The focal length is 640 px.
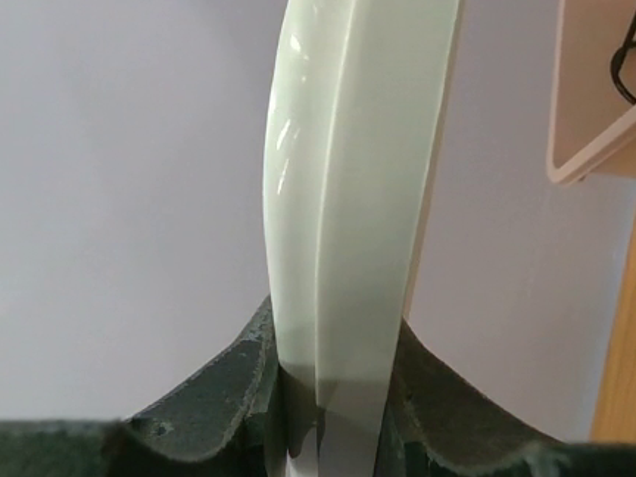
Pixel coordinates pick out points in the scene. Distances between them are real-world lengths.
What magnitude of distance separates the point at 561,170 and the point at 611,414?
0.935 ft

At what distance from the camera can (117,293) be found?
2.194 feet

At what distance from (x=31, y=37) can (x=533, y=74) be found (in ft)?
1.693

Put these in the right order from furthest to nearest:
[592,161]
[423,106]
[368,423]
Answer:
[592,161], [368,423], [423,106]

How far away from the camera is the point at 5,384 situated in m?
0.677

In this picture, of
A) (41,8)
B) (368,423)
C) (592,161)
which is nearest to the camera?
(368,423)

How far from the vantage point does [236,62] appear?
65.0 cm

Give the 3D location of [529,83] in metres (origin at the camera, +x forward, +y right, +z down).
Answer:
(0.649, 0.219, -0.161)

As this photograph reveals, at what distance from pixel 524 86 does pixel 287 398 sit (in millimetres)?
622

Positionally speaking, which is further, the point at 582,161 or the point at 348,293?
the point at 582,161

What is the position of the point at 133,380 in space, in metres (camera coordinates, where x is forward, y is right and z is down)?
(0.675, -0.193, 0.149)

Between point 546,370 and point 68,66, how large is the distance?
58.8cm

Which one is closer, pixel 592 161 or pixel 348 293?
pixel 348 293

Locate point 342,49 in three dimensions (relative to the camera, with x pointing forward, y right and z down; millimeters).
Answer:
(69, 3, -21)

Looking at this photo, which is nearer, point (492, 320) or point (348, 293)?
point (348, 293)

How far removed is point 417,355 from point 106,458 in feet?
0.239

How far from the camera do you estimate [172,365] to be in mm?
674

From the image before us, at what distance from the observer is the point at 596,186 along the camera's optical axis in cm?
65.5

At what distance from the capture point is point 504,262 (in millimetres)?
662

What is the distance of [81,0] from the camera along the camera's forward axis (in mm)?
647

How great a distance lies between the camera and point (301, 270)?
85 millimetres

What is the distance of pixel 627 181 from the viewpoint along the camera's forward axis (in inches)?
25.74

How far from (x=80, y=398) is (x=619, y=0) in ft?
2.124
